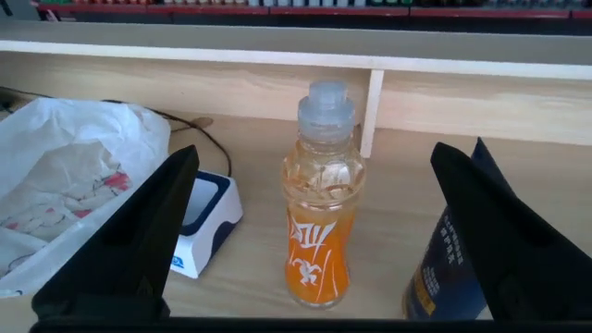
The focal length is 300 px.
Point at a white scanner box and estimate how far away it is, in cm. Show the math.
Position in the image: (205, 222)
Opposite edges: (195, 277), (225, 176)
Span in the image = √((225 - 195)² + (277 - 176)²) = 105 px
Physical span ≈ 12.4 cm
Distance = focal length × physical span / span in the image = 300 × 12.4 / 105 = 35.4 cm
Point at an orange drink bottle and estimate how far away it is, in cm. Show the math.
Position in the image: (323, 231)
Opposite edges: (284, 194), (359, 194)
Span in the image = 359 - 284 = 75 px
Physical span ≈ 5.8 cm
Distance = focal length × physical span / span in the image = 300 × 5.8 / 75 = 23.2 cm
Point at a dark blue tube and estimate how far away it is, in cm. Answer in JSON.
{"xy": [449, 273], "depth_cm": 22.2}
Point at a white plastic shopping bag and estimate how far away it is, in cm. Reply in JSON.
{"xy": [65, 185], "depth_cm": 48.7}
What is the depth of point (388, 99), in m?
0.559
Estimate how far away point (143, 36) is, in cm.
51.8
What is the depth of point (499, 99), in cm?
51.9
